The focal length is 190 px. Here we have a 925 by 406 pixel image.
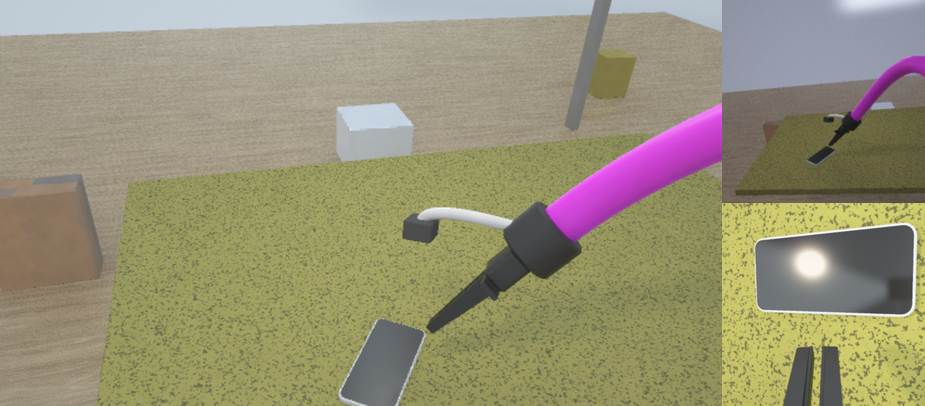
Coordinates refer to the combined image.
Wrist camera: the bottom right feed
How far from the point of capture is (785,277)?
0.577 ft

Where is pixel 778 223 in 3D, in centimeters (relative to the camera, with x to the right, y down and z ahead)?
(-4.3, -7.7, 18.4)

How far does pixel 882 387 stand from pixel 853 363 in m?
0.03

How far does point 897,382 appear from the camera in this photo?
15.3cm

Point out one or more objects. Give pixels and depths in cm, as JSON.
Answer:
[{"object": "phone", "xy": [839, 272], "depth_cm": 15.6}]

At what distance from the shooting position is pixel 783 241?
6.86 inches

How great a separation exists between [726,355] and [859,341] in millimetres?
154

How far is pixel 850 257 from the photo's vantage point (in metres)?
0.15

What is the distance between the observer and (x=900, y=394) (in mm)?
153

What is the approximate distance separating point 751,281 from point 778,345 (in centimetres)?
7.2

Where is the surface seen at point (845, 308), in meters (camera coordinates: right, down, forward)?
(0.018, 0.003, 0.157)

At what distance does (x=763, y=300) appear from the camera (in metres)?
0.19

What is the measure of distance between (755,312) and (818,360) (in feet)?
0.27

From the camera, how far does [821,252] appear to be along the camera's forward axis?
16.1 cm

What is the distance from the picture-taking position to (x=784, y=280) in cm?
17.7

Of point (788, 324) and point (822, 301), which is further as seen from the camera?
point (788, 324)
